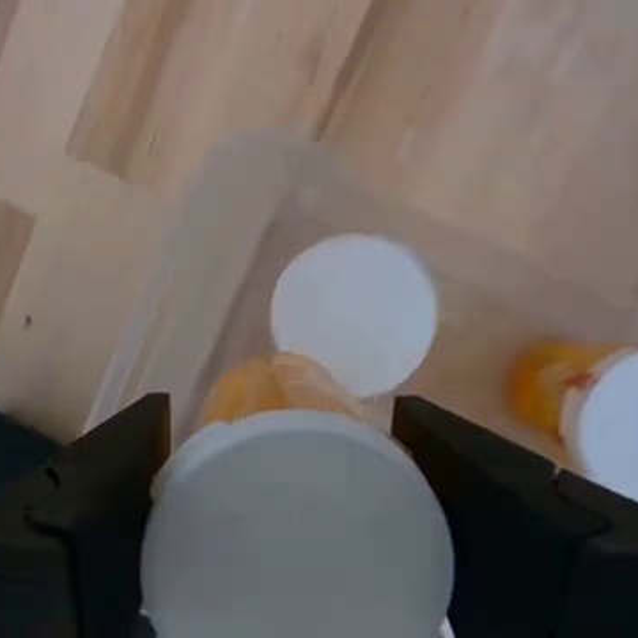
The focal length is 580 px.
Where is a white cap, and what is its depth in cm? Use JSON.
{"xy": [296, 548], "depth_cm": 7.8}
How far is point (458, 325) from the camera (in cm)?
22.1
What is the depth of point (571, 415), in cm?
15.4
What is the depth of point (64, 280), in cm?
24.6
